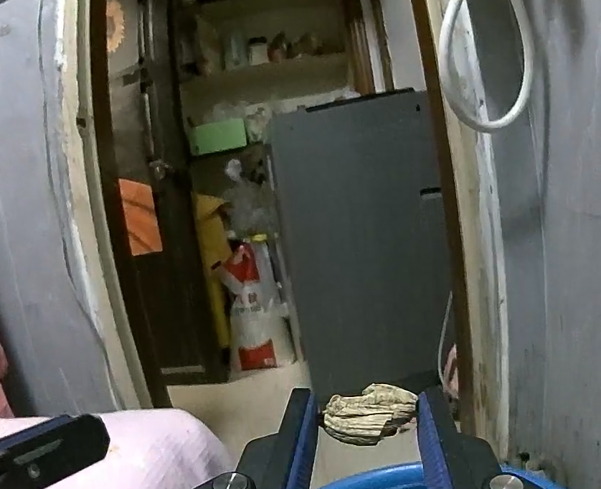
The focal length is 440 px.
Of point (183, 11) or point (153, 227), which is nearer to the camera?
point (153, 227)

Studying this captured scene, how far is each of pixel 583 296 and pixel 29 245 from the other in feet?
3.292

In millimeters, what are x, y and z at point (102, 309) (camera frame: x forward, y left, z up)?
(760, 372, -112)

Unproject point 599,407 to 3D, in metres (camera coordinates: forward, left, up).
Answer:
(0.582, -0.502, -0.269)

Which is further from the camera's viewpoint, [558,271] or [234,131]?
[234,131]

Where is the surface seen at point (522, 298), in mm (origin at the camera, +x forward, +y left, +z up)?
(761, -421, -98)

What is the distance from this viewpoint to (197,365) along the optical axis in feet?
5.347

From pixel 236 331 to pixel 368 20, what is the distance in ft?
4.824

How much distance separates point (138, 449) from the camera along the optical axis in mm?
280

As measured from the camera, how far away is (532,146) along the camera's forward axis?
0.723m

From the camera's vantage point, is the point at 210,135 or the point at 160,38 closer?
the point at 160,38

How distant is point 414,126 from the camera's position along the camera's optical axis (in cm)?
111.7

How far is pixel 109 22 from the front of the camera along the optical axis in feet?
4.896

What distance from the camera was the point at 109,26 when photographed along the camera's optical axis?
1.494 m

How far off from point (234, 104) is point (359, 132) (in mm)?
1052

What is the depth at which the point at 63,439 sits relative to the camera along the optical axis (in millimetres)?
132

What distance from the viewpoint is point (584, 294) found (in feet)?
2.037

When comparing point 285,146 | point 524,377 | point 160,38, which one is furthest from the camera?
point 160,38

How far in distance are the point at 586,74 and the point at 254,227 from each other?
1398 millimetres

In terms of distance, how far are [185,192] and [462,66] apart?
113.9 cm

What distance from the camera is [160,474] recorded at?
0.861 ft

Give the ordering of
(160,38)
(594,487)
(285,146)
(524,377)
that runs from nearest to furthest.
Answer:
1. (594,487)
2. (524,377)
3. (285,146)
4. (160,38)

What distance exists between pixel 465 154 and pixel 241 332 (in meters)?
1.178
